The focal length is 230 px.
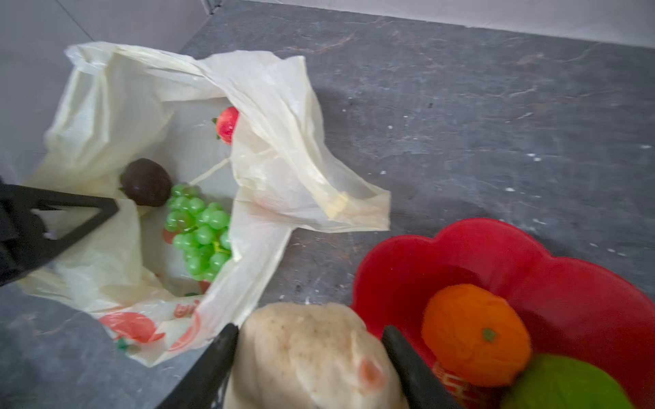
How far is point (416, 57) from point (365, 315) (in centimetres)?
36.4

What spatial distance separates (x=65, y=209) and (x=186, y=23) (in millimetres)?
530

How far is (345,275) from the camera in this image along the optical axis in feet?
0.81

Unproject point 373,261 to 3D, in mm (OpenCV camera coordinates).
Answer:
(52, 48, 202)

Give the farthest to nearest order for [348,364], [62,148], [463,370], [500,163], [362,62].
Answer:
[362,62]
[500,163]
[62,148]
[463,370]
[348,364]

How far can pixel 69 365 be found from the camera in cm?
25.4

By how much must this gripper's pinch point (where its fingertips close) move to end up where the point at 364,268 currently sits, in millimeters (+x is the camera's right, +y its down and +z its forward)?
(44, 2, 104)

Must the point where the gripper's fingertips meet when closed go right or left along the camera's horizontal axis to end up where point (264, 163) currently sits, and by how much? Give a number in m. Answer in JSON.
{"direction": "left", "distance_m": 0.047}

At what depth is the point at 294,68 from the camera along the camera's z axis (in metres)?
0.16

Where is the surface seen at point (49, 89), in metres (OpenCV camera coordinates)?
(-0.467, -0.190, 0.402)

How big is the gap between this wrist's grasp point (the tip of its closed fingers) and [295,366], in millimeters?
29

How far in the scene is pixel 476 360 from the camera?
0.16 metres

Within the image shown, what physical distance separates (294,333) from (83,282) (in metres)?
0.24

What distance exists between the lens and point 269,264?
6.92 inches

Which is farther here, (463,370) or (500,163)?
(500,163)

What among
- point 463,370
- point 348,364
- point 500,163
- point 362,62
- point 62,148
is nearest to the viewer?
point 348,364

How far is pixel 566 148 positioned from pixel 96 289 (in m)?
0.51

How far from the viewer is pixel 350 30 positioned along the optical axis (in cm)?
40.8

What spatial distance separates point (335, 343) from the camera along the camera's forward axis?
0.07 m

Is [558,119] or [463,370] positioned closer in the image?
[463,370]

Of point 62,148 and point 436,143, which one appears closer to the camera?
point 62,148

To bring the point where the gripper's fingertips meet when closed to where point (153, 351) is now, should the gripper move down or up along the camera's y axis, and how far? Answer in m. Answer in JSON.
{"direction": "down", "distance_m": 0.065}

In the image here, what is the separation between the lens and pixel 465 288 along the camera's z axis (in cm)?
18.9

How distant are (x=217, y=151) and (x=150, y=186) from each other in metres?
0.10

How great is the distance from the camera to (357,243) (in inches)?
10.16

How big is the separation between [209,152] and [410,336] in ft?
1.11

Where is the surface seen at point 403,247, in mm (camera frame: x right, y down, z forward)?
(80, 37, 206)
